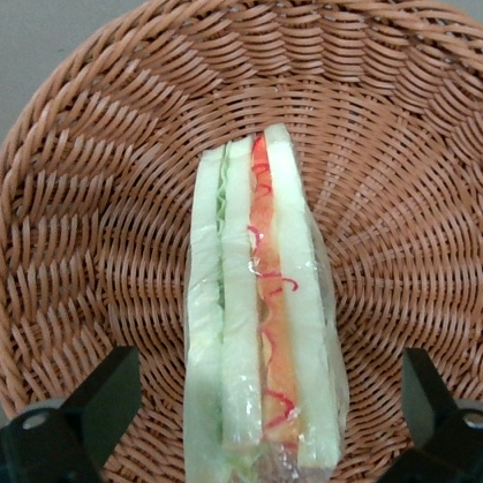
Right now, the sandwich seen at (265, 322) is 16 mm from the gripper tips.
